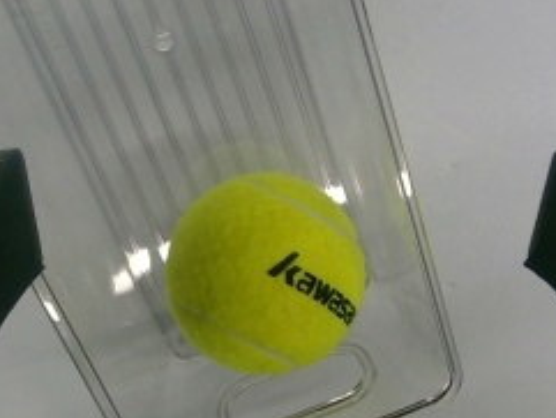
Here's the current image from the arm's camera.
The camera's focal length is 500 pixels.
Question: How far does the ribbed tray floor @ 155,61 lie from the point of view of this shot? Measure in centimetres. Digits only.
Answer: 18

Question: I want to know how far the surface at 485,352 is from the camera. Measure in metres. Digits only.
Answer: 0.24

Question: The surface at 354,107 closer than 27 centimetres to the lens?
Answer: Yes

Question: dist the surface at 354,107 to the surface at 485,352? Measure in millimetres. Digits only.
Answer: 137

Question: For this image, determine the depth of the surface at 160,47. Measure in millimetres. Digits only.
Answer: 177

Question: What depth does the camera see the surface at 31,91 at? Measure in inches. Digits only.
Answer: 7

